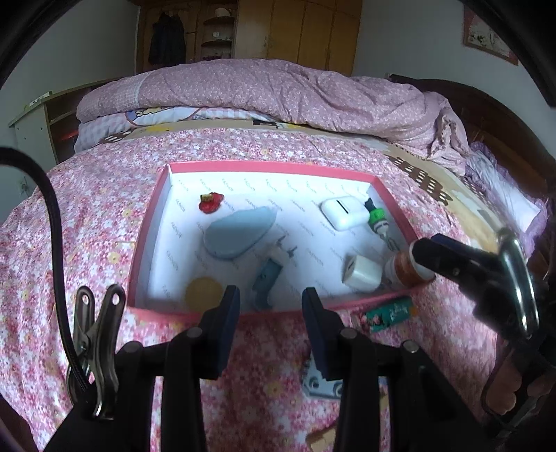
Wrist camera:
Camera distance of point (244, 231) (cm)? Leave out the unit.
19.2
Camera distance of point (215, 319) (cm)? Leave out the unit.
8.6
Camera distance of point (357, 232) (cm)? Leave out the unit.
23.3
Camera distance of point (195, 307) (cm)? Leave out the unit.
14.4
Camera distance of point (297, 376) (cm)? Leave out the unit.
13.4
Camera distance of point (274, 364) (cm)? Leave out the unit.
13.9
